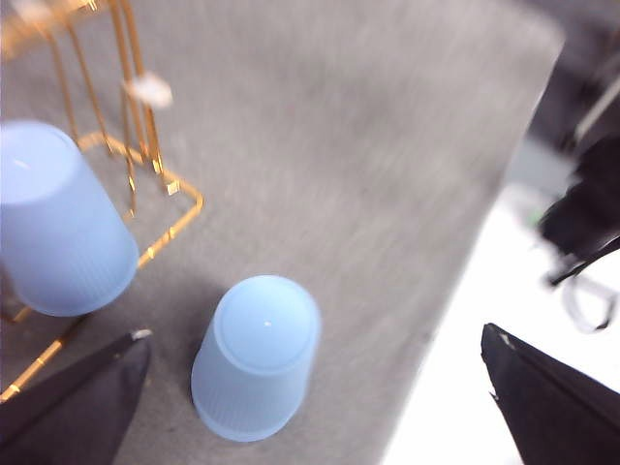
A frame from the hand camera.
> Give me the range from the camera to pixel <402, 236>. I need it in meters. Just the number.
0.444
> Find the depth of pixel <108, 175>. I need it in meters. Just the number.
0.411
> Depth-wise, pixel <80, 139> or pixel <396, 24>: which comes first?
pixel <80, 139>
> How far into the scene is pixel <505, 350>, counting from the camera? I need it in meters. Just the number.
0.105
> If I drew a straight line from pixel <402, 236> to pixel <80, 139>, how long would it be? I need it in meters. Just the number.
0.328
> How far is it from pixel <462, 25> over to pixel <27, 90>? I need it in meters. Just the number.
0.596
